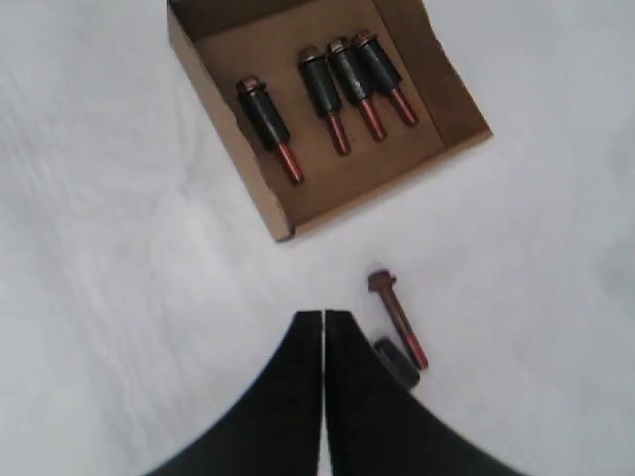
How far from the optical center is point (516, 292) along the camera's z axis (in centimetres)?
35.7

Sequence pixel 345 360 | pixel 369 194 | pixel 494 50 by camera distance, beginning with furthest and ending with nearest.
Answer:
pixel 494 50
pixel 369 194
pixel 345 360

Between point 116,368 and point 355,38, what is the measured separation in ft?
0.815

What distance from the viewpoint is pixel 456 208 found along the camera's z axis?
0.350m

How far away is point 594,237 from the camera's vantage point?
38.3cm

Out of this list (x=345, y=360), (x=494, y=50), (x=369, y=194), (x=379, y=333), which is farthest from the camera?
(x=494, y=50)

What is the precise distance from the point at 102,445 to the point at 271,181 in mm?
175

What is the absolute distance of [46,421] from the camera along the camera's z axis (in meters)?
0.262

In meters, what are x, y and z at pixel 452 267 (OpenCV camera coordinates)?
(0.095, 0.036, 0.344)

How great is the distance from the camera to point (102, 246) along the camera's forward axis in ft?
0.914

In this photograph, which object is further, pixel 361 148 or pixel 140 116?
pixel 361 148

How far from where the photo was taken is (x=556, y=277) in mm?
369

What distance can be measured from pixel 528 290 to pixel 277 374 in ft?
1.047

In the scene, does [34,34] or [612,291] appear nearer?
[34,34]

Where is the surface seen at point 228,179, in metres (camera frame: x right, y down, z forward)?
(-0.055, -0.023, 0.304)

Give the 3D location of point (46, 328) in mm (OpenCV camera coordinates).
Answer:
(-146, 60, 266)

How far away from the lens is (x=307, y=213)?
1.016ft

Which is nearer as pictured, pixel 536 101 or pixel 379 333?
pixel 379 333

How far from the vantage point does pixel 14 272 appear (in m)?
0.265

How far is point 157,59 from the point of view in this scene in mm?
299

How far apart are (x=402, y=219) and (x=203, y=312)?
0.145 meters

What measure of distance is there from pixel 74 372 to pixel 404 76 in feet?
0.890

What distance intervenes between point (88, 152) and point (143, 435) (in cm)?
16.3
